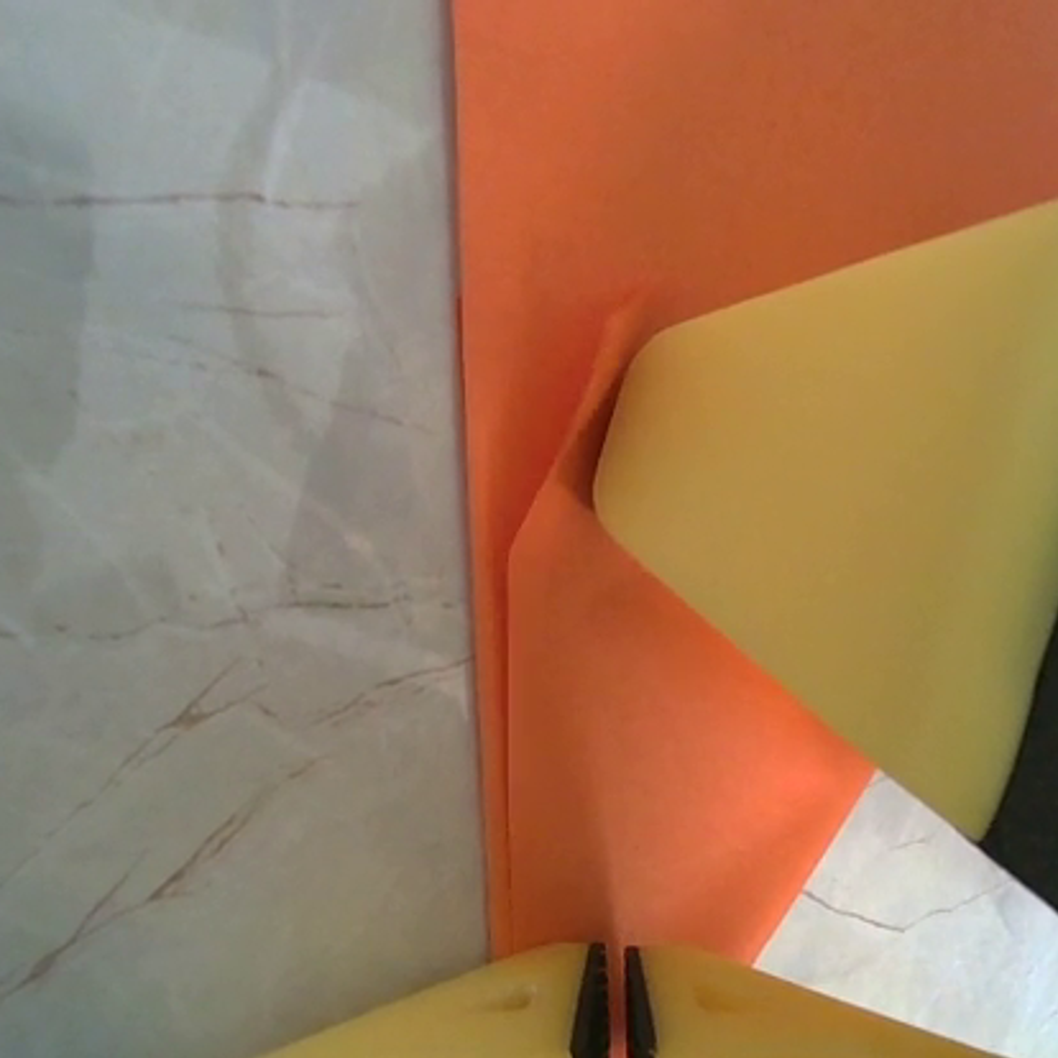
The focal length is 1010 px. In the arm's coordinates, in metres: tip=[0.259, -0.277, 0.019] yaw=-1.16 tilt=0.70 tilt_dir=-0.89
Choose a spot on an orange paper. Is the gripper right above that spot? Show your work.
Orange paper: at (673, 159)
Going straight down, the gripper lands at: (596, 983)
Gap right in the image ≈ 0.007 m
Gap up in the image ≈ 0.072 m
Image right, in the arm's axes = (cos(yaw), sin(yaw)) = (cos(-1.16), sin(-1.16)) = (0.399, -0.917)
Image up, in the arm's axes = (-sin(yaw), cos(yaw)) = (0.917, 0.399)
Move = gap right × image right + gap up × image up = 0.007 × (0.399, -0.917) + 0.072 × (0.917, 0.399) = (0.069, 0.022) m
New position = tip + move = (0.259, -0.277) + (0.069, 0.022) = (0.328, -0.255) m
Distance to move = √(0.069² + 0.022²) = 0.072 m
Lined up (within 0.02 m)? 0.072 ≥ 0.02, so no
